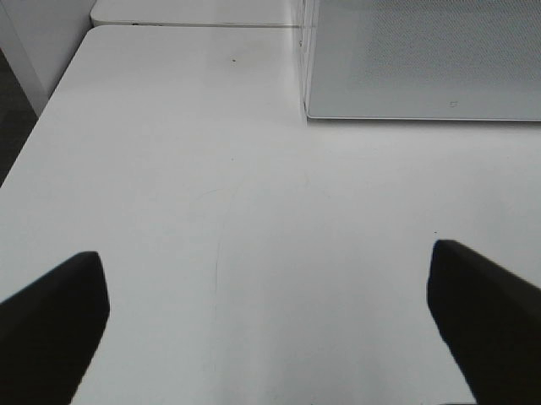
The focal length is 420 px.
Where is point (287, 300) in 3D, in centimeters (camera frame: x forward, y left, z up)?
(38.6, -1.7, -10.8)

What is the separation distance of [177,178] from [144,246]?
0.10 m

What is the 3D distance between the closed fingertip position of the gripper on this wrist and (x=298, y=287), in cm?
28.4

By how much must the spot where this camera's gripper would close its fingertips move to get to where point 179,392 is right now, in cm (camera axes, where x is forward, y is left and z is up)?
(21.3, 7.1, -13.4)

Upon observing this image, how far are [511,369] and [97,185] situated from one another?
1.531 feet

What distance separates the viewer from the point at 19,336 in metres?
0.08

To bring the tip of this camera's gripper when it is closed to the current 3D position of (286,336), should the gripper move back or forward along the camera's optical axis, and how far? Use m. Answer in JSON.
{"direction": "forward", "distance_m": 0.243}

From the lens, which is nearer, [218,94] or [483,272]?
[483,272]

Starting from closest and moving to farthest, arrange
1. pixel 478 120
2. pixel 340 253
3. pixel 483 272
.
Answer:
pixel 483 272, pixel 340 253, pixel 478 120

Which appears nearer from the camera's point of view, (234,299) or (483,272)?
(483,272)

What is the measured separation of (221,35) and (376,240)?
0.46 m

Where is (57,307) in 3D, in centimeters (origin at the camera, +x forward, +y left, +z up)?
(9.5, 4.8, -2.8)

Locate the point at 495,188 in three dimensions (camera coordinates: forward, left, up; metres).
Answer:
(0.477, -0.257, -0.005)

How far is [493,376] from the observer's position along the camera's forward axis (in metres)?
0.09

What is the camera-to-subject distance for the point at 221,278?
1.318 ft

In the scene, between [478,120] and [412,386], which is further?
[478,120]

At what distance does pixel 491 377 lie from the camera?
0.09 metres

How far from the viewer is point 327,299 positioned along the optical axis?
38.8 centimetres

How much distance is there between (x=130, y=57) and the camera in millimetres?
660

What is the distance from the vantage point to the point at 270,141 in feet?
1.74

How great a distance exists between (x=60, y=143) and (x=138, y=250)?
0.21 metres

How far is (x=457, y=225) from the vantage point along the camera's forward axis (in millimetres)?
442

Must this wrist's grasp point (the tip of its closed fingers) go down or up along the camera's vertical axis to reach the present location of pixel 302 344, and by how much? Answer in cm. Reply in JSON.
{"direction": "down", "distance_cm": 10.6}

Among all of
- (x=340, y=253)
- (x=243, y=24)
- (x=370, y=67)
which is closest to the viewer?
(x=340, y=253)

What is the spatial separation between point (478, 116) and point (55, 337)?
21.68 inches

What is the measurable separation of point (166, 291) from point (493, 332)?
340 mm

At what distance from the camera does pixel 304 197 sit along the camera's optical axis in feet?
1.54
